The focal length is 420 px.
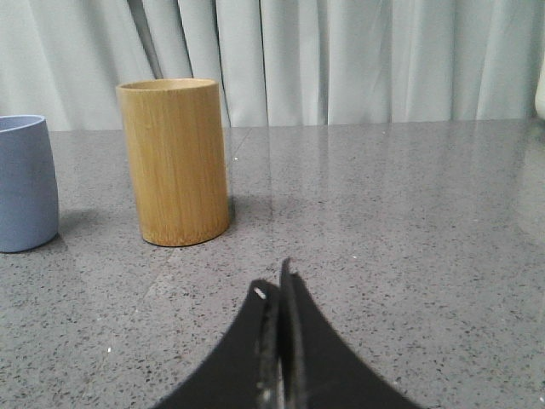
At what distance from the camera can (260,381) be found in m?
0.068

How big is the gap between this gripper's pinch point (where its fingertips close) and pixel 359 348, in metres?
0.139

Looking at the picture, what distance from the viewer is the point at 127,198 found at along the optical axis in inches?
18.45

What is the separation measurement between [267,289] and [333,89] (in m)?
0.670

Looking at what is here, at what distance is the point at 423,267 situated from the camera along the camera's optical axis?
1.012 feet

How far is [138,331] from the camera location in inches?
10.19

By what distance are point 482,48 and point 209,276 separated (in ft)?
2.016

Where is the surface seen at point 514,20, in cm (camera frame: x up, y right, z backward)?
(27.0, 37.9, -65.4)

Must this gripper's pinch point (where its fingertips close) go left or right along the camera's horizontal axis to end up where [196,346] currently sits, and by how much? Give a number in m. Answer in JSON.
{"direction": "left", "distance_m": 0.045}

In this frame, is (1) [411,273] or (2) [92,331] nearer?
(2) [92,331]

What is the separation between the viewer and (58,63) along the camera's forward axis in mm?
762

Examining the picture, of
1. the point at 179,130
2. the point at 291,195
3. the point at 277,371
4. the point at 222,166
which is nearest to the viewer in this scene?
the point at 277,371

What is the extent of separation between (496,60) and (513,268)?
50.2 cm

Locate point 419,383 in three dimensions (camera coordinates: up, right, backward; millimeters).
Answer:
(-94, 74, -211)

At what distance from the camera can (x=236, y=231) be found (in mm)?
379

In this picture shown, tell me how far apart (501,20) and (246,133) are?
43.6 centimetres

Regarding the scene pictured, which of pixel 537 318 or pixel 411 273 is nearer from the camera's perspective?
pixel 537 318

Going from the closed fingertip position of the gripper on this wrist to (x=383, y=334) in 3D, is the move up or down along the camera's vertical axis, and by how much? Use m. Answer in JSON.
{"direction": "down", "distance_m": 0.049}

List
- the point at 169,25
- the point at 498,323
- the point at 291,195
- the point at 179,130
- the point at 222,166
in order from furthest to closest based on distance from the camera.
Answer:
the point at 169,25, the point at 291,195, the point at 222,166, the point at 179,130, the point at 498,323

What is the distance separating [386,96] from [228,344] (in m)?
0.711

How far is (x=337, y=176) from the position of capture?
1.649 ft

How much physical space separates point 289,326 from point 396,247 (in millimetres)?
269

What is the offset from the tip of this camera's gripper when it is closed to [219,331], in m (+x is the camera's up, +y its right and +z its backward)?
(-0.051, -0.034, -0.138)

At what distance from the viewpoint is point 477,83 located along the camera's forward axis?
2.324 ft

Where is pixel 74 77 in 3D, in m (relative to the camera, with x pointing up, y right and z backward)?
(0.213, -0.356, -0.772)

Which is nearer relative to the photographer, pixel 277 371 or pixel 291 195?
pixel 277 371

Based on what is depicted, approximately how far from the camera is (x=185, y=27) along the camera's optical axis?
724 millimetres
